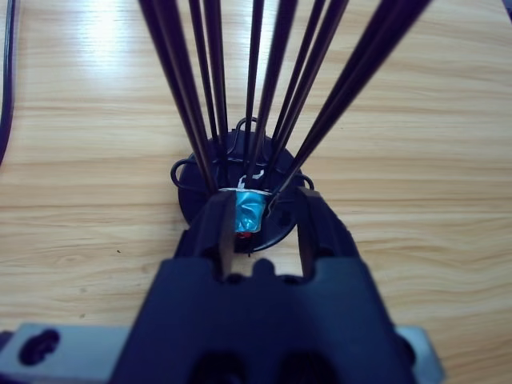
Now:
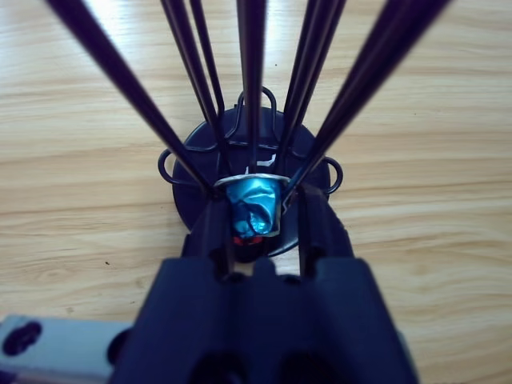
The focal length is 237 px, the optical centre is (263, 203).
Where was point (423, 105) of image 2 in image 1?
[381, 136]
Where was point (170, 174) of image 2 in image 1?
[179, 181]
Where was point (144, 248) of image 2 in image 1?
[150, 240]
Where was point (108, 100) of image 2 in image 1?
[127, 118]
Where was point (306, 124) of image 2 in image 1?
[288, 147]
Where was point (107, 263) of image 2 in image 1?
[118, 251]
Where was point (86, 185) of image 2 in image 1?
[105, 186]
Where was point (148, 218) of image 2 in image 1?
[155, 216]
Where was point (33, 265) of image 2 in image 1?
[53, 251]
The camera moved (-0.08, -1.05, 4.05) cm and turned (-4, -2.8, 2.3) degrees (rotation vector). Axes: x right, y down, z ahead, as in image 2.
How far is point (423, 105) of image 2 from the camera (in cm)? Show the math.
Match in image 1: (381, 136)
Lens distortion: small
Corrected for the turn = (381, 136) rotated by (4, 2.8, -2.3) degrees = (396, 110)
Disparity in x = 396 - 423 = -27 px
Pixels from centre = 396 - 263 = 133 px
Depth = (focal length * move right - pixels from centre * move ahead) / disparity = (237 * (-0.08) - 133 * 4.05) / (-27) = (-18.96 - 538.65) / (-27) = -557.61 / (-27) = 20.7 cm
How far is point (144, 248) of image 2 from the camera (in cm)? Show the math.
Match in image 1: (150, 240)
Lens distortion: small
Corrected for the turn = (150, 240) rotated by (4, 2.8, -2.3) degrees = (166, 227)
Disparity in x = 166 - 144 = 22 px
Pixels from centre = 166 - 263 = -97 px
Depth = (focal length * move right - pixels from centre * move ahead) / disparity = (237 * (-0.08) - (-97) * 4.05) / 22 = (-18.96 - (-392.85)) / 22 = 373.89 / 22 = 17.0 cm
